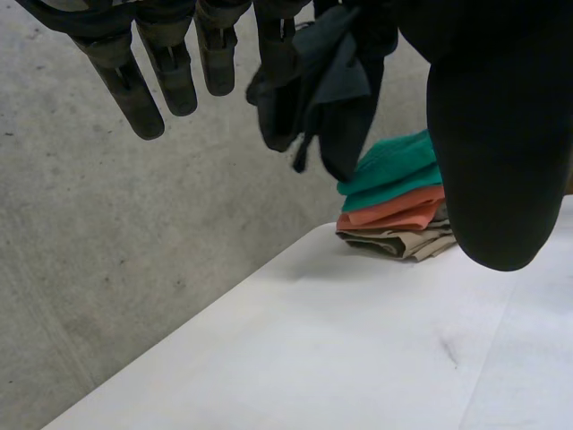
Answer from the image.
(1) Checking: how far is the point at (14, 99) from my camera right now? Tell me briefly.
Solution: The point at (14, 99) sits about 0.545m away.
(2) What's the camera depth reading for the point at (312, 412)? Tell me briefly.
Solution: Estimated at 0.355m.
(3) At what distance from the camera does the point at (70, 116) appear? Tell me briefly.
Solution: Roughly 0.596m from the viewpoint.
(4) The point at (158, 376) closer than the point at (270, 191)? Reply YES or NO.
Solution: YES
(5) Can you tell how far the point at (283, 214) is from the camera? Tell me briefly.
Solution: I'd say 0.915m.
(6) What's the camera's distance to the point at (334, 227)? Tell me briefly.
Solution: The point at (334, 227) sits about 0.916m away.
